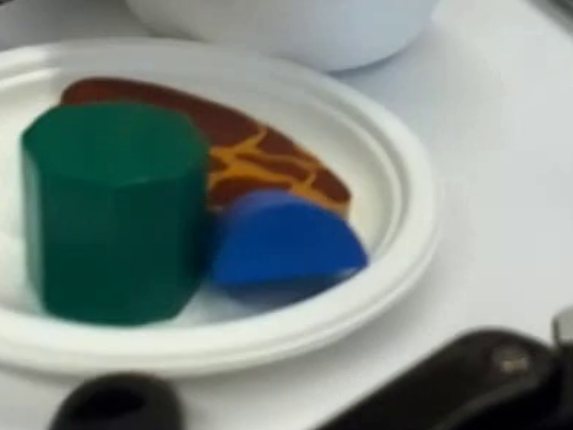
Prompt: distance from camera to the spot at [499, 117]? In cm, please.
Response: 36.5 cm

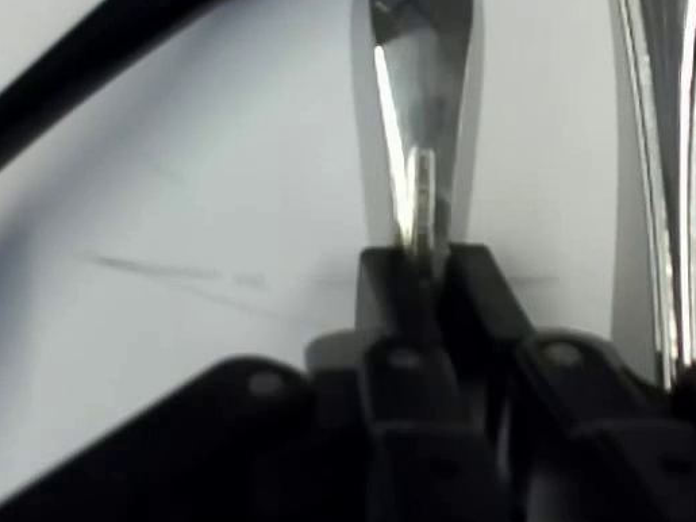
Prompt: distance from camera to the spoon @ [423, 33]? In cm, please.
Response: 17.9 cm

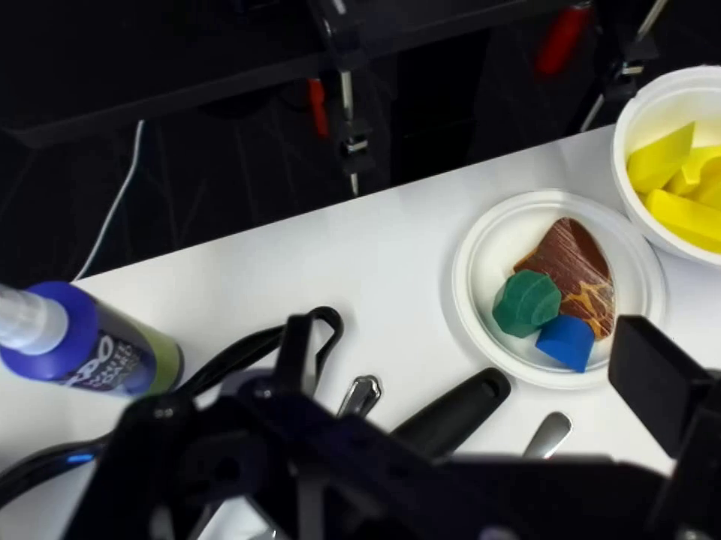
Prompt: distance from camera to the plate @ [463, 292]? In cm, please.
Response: 40.7 cm

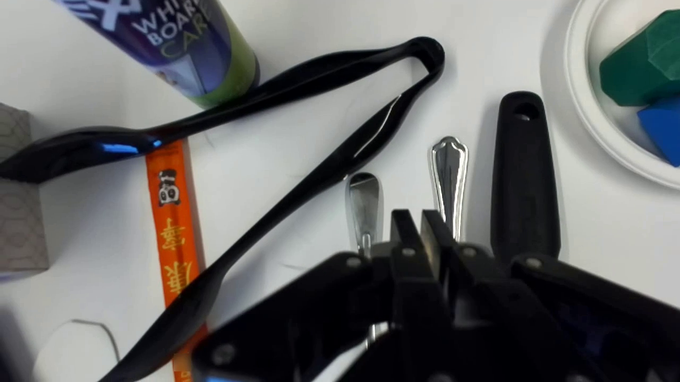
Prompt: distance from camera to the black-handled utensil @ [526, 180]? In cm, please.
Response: 21.8 cm

